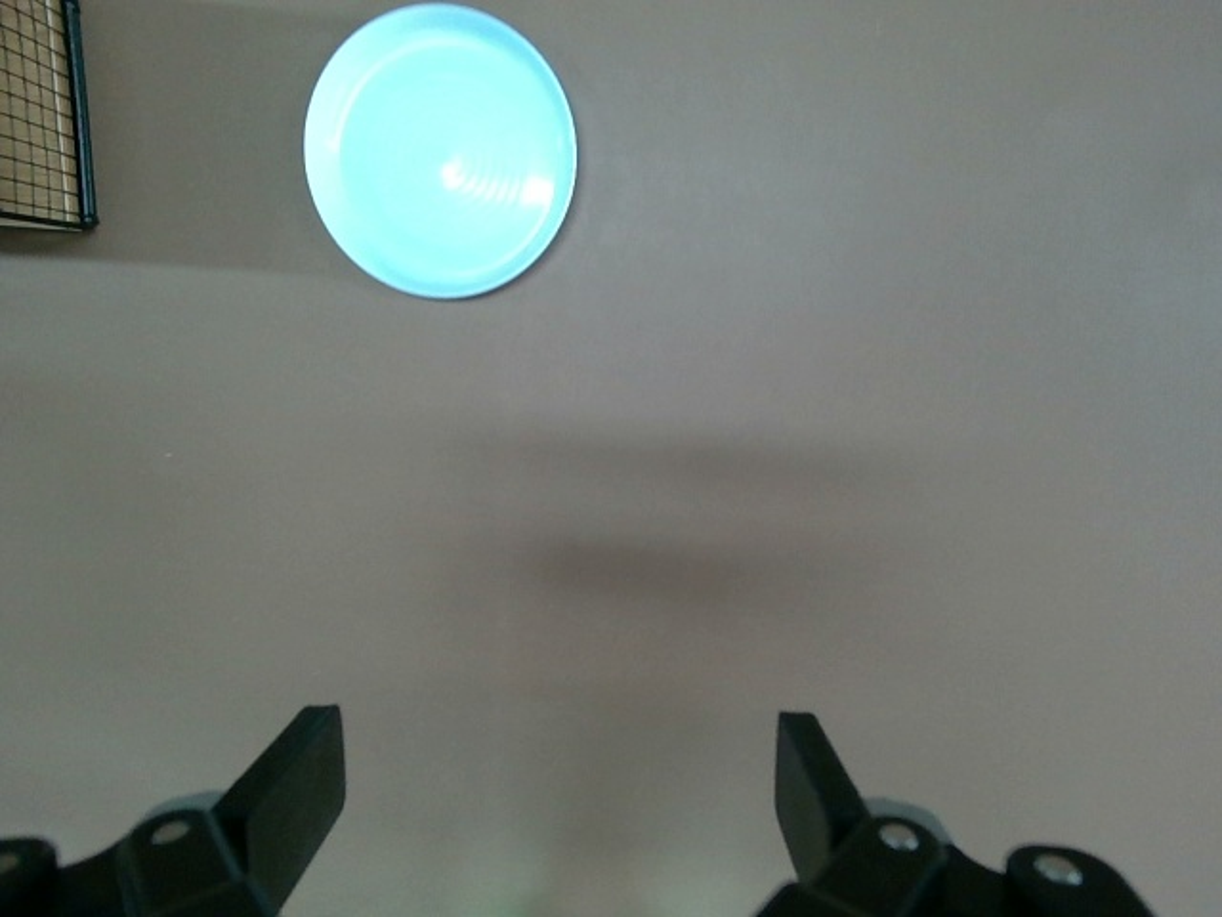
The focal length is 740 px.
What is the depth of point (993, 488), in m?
0.54
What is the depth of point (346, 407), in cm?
55.0
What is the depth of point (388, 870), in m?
0.63
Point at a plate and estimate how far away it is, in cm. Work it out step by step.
Location: (440, 119)
Opposite edges: (304, 150), (575, 150)
Apparent size = 575 - 304 = 271 px
Real size ≈ 18.7 cm
Depth = focal length × real size / apparent size = 740 × 18.7 / 271 = 51.1 cm
